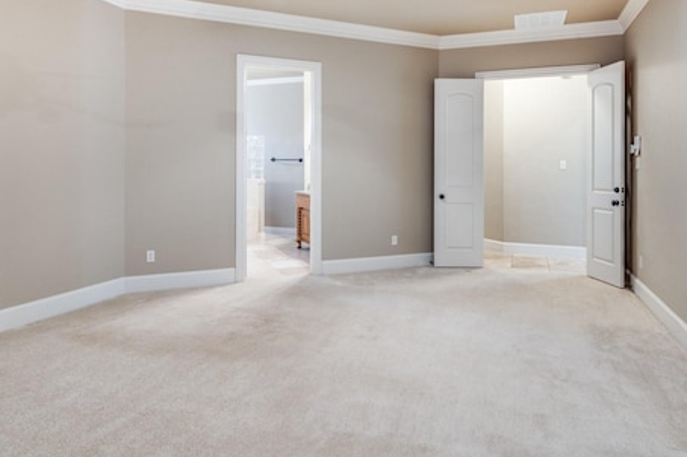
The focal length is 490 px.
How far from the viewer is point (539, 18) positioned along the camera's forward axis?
5034mm

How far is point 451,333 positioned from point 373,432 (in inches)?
59.3

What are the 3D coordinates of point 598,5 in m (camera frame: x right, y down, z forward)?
(2.45, -2.15, 4.63)

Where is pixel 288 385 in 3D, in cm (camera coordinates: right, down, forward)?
(-30, 85, 274)

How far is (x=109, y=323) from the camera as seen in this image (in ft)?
12.5

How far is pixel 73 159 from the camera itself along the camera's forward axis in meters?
4.07

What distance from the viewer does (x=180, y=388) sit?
2702mm

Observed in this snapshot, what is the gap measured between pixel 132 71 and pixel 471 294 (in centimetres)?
383

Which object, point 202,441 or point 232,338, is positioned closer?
point 202,441

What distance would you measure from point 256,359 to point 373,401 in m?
0.88

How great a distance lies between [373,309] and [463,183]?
2.40 metres

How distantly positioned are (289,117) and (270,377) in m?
6.92

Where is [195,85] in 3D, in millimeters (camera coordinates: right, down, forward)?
(-1462, -1421, 4782)

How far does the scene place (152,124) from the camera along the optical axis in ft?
15.2

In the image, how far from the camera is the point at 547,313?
13.5ft

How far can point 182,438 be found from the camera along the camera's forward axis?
221 centimetres

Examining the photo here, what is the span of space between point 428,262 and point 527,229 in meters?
1.79

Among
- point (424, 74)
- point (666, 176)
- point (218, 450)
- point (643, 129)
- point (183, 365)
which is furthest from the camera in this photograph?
point (424, 74)

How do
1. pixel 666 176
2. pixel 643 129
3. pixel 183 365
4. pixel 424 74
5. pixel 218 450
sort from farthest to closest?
pixel 424 74 > pixel 643 129 > pixel 666 176 > pixel 183 365 > pixel 218 450

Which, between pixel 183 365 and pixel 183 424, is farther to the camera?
pixel 183 365

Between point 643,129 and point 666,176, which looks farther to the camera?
point 643,129

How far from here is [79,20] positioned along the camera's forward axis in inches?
159

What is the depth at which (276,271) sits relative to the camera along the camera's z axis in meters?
5.76
